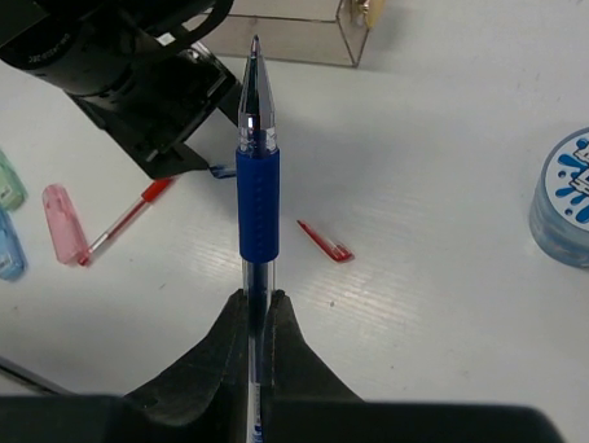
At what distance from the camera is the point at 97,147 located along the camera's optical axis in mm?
489

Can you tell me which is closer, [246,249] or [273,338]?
[273,338]

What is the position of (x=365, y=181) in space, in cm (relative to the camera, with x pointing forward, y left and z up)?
(38.8, -5.4, 3.0)

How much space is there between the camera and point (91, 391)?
415 millimetres

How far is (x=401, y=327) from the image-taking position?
0.349m

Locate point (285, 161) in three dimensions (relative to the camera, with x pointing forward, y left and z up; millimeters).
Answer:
(415, 7, 49)

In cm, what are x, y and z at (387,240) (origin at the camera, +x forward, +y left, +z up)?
(37.0, -6.7, -1.4)

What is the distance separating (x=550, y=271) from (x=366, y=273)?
119 millimetres

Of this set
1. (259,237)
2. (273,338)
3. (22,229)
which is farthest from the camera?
(22,229)

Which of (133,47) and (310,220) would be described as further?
(310,220)

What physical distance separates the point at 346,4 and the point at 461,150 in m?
0.133

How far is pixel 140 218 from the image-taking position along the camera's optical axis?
0.448 m

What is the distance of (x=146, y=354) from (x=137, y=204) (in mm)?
133

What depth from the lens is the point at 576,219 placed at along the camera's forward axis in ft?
0.879

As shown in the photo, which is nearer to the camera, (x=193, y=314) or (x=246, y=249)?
(x=246, y=249)

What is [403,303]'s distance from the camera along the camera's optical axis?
353 millimetres

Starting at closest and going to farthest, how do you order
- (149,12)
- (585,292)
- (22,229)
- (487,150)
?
(149,12) < (585,292) < (487,150) < (22,229)

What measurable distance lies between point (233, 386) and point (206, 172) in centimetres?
36.9

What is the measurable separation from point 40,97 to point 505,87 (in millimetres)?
454

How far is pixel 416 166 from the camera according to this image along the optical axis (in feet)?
1.241

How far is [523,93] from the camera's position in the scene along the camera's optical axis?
0.368 m

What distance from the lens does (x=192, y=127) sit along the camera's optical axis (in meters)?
0.339

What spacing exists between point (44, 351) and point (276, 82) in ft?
1.032
